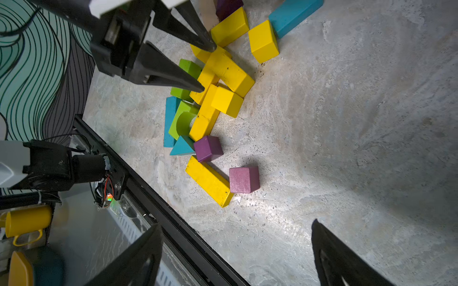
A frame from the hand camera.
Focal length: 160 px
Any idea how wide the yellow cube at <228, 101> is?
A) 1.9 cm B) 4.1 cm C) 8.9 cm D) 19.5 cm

B) 4.1 cm

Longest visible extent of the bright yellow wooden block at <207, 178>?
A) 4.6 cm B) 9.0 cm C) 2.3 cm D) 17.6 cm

B) 9.0 cm

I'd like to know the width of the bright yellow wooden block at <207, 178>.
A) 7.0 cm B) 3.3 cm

B) 3.3 cm

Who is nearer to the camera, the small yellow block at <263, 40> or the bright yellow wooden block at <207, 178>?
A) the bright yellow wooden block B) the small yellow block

B) the small yellow block

